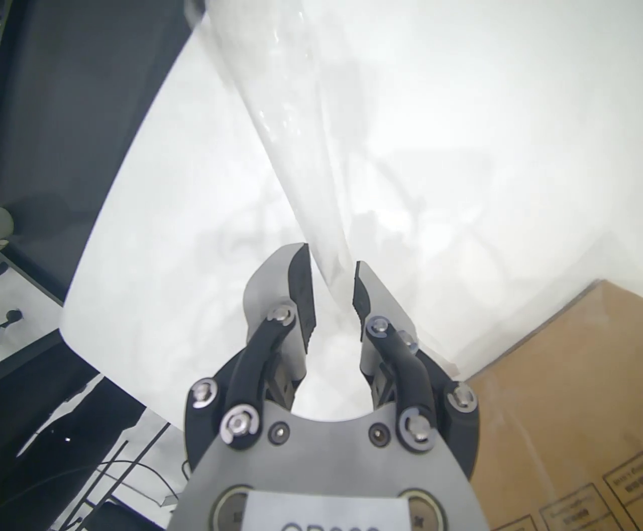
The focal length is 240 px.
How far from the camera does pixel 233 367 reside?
0.081 meters

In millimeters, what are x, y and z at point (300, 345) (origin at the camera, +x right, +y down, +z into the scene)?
(-10, 31, 92)

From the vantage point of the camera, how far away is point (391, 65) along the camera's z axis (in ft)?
0.472

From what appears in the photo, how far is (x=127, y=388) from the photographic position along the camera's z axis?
26.7cm

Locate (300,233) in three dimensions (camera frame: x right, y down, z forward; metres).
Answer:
(-0.021, -0.025, 0.185)

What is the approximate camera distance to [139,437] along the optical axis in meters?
1.179

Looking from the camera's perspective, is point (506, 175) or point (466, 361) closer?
point (506, 175)

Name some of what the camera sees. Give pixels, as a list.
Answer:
- clear tape strip (300, 151)

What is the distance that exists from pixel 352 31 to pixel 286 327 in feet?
0.580

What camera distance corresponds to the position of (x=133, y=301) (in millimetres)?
225

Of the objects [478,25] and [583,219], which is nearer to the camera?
[478,25]

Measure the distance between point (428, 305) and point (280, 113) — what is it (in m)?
0.179

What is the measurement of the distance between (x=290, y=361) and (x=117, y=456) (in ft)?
6.358

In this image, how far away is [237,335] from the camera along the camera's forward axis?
22.3 centimetres

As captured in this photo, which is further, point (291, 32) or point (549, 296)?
point (549, 296)

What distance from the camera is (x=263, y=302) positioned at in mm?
99

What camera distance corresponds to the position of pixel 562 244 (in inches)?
6.50

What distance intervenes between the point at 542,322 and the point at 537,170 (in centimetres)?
11.9
